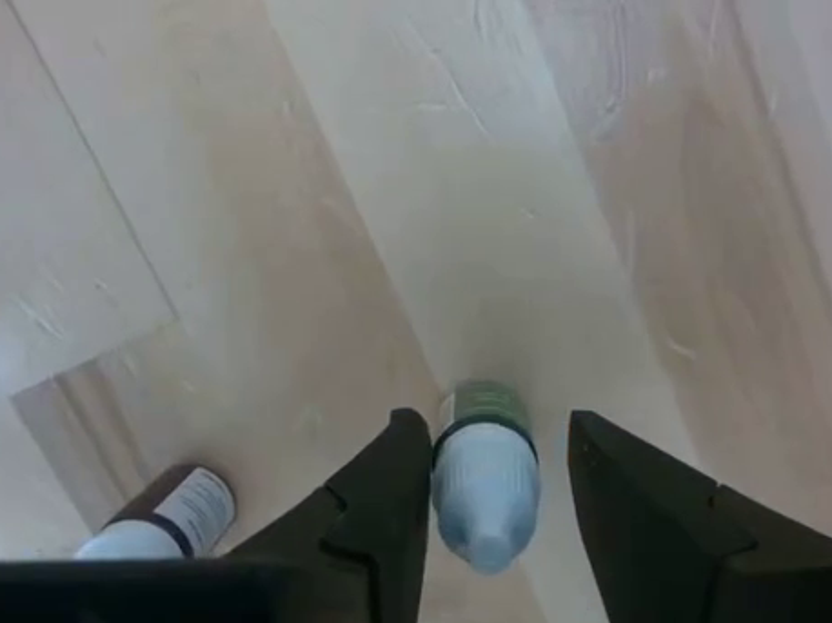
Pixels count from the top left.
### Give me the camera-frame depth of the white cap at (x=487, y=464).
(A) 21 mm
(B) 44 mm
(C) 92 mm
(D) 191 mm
C

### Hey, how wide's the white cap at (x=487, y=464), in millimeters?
16 mm.

